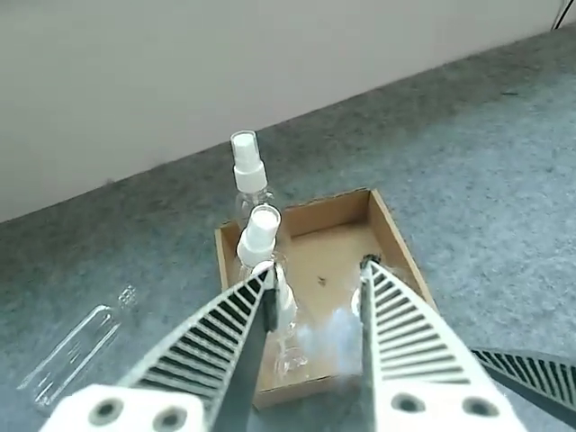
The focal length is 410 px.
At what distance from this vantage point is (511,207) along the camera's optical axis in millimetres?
382

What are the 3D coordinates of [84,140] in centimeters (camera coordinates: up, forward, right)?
(8.0, 43.1, -21.5)

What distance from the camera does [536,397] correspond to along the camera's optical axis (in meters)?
0.178

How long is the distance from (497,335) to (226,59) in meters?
0.365

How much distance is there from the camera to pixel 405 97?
0.496 metres

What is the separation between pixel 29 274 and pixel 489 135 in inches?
19.39

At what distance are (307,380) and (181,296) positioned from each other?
13.4cm

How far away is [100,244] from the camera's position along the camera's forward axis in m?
0.410

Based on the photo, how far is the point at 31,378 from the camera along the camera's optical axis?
333 millimetres

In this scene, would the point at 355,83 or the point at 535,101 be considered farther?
the point at 355,83

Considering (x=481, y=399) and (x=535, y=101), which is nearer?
(x=481, y=399)

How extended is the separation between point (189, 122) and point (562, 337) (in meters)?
0.412

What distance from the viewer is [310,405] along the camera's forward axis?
0.975 feet

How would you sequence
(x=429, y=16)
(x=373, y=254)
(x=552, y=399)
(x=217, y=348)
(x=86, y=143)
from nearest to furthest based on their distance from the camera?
(x=217, y=348) < (x=552, y=399) < (x=373, y=254) < (x=86, y=143) < (x=429, y=16)

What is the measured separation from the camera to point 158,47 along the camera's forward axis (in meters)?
0.399

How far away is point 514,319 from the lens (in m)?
0.319

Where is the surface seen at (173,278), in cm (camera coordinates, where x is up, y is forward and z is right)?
(-5.8, 37.7, -10.6)
